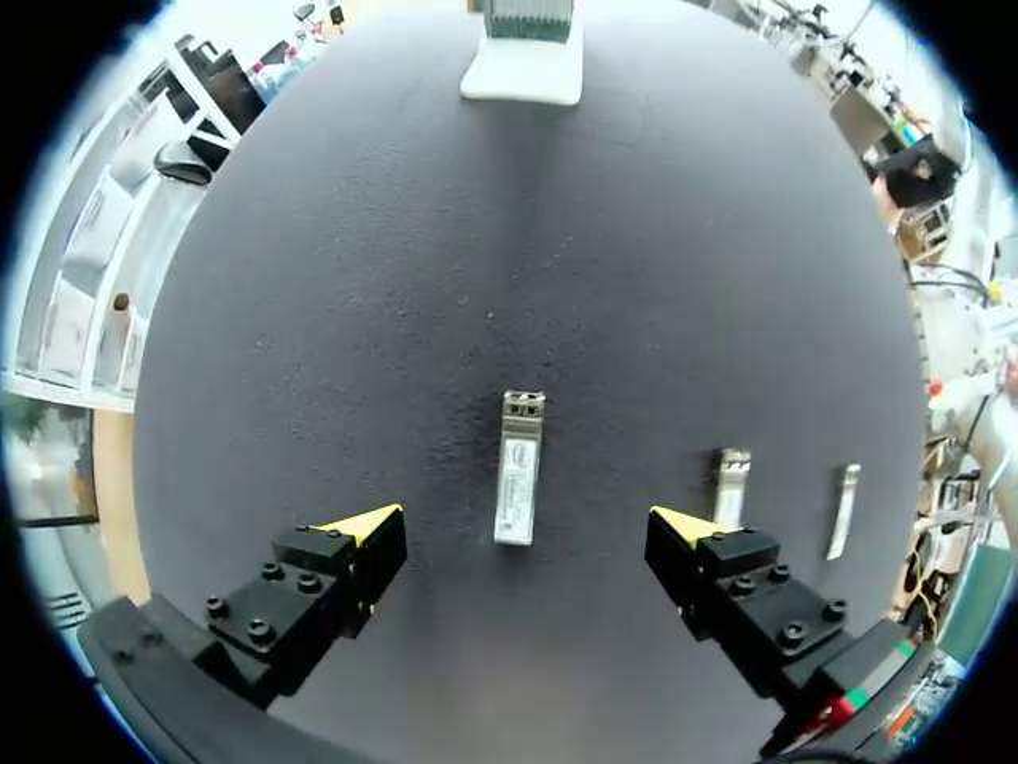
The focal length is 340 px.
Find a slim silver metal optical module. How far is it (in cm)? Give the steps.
Location: (520, 406)
Edge pixels: (513, 543), (524, 392)
Span in pixels = sqrt((524 - 513)^2 + (543 - 392)^2) = 151 px
True span ≈ 5.8 cm
Depth = focal length * true span / span in pixels = 340 * 5.8 / 151 = 13.1 cm
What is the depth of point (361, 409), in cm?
12.7
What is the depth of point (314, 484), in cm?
12.1
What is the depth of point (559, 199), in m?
0.145
